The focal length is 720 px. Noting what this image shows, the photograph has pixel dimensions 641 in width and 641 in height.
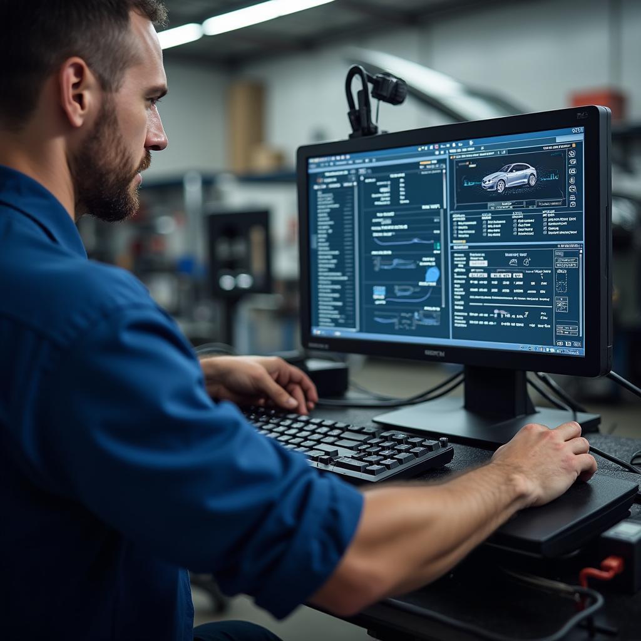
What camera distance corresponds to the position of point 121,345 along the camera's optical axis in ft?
1.68

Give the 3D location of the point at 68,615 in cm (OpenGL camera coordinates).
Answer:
(-21, -25, -60)

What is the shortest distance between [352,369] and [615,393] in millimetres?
1935

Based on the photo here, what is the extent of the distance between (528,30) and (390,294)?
5579 millimetres

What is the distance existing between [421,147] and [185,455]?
64 cm

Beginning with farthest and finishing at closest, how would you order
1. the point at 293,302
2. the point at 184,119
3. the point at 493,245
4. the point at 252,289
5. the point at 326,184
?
1. the point at 184,119
2. the point at 293,302
3. the point at 252,289
4. the point at 326,184
5. the point at 493,245

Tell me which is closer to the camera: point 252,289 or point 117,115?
point 117,115

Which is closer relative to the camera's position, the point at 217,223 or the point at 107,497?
the point at 107,497

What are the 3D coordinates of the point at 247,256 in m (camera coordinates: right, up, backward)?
(-0.23, 0.20, -2.23)

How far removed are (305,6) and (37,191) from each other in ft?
16.1

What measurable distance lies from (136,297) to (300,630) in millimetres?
1637

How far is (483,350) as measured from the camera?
38.4 inches

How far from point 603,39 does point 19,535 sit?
5.90 meters

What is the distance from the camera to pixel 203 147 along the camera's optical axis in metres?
8.14

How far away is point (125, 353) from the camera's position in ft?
1.68

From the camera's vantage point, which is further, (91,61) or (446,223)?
(446,223)

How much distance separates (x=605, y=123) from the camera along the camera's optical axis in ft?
2.77

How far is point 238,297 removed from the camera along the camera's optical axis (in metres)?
2.19

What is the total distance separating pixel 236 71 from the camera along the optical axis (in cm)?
826

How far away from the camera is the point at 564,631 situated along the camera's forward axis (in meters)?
0.53

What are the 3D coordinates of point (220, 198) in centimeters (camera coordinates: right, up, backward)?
(-90, 110, -647)

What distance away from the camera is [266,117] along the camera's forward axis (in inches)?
311

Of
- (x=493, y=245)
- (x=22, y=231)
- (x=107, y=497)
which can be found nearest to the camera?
(x=107, y=497)
